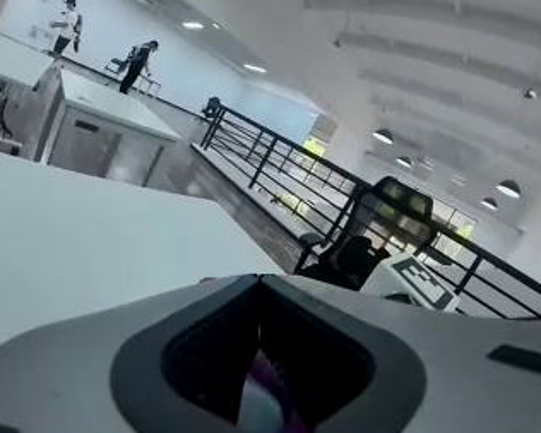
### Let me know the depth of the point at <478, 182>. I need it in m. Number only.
5.01

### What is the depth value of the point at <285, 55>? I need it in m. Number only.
4.10

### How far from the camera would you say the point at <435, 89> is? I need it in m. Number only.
4.57

